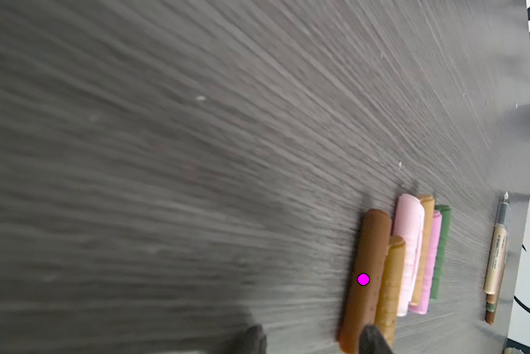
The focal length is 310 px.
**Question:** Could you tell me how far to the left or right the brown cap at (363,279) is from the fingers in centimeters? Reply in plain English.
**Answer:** In the left-right direction, the brown cap at (363,279) is displaced from the claw by 2.4 centimetres right.

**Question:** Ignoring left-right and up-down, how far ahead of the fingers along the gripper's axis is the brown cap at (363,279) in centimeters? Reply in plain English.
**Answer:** In the gripper's forward direction, the gap from the tips to the brown cap at (363,279) measures 3.5 centimetres.

